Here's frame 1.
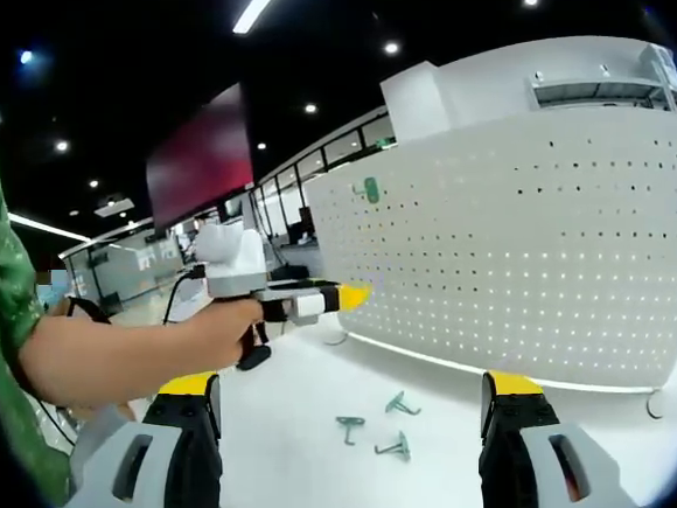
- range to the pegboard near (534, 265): 23.1 cm
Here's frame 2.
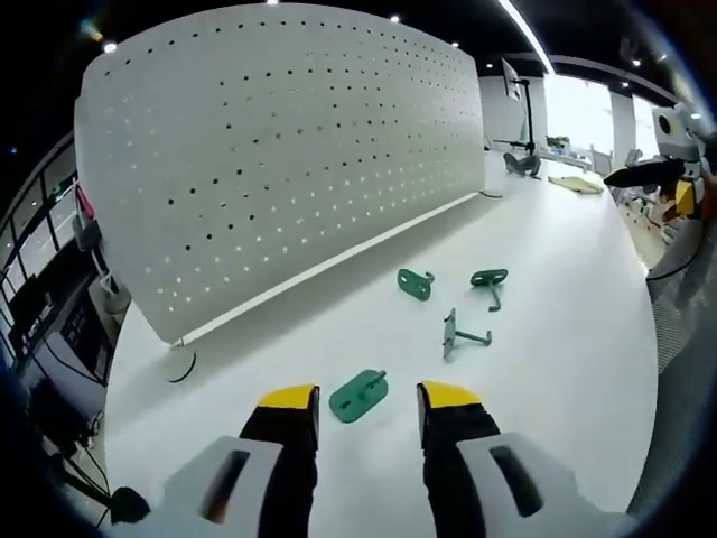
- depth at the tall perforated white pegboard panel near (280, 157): 22.3 cm
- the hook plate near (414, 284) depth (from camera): 23.6 cm
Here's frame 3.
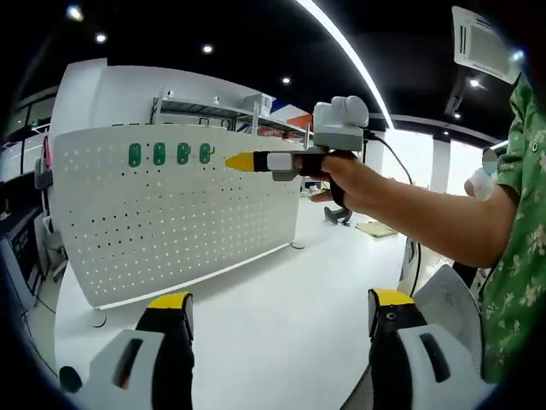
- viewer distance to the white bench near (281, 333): 28.9 cm
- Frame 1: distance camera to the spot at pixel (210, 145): 64.6 cm
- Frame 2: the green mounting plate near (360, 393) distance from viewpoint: 14.8 cm
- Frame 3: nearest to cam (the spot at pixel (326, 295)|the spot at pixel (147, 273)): the spot at pixel (147, 273)
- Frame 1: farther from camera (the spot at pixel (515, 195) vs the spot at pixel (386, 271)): the spot at pixel (386, 271)
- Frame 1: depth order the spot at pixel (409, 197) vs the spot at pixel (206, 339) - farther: the spot at pixel (409, 197)
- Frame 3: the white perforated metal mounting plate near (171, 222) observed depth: 33.5 cm
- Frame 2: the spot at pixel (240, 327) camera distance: 23.5 cm
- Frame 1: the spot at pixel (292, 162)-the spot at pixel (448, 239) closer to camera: the spot at pixel (448, 239)
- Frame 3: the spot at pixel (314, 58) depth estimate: 223.3 cm
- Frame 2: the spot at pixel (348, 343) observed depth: 20.2 cm
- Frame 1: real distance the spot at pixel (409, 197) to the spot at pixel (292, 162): 546.7 cm
